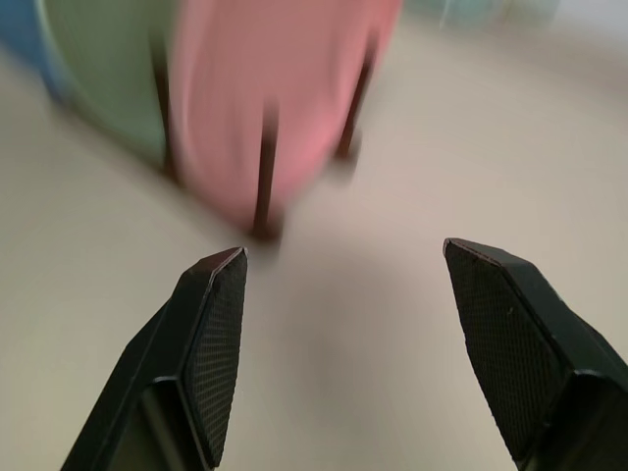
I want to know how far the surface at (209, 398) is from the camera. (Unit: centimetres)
6.7 cm.

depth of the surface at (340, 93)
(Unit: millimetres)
263 mm.

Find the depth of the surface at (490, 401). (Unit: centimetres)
7.7 cm.

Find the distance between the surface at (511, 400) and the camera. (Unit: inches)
2.7 in.

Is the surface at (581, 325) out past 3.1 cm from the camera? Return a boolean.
True

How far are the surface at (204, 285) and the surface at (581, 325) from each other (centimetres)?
6.5 cm.

